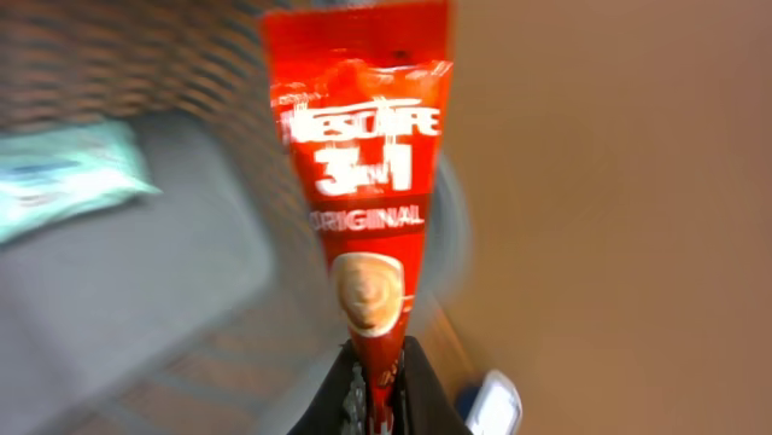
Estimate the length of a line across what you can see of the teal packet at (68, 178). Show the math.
Actual span ~ 7.6 cm
Edges: (53, 130), (79, 214)
Apparent span = sqrt((79 - 53)**2 + (214 - 130)**2) = 88 px
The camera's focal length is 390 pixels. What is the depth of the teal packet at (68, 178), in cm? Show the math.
Depth = focal length * actual span / apparent span = 390 * 7.6 / 88 = 33.7 cm
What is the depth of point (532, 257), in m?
0.578
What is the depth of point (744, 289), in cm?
44.1
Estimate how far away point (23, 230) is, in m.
0.301
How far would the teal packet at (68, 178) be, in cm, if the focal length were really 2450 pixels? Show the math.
Depth = focal length * actual span / apparent span = 2450 * 7.6 / 88 = 211.6 cm
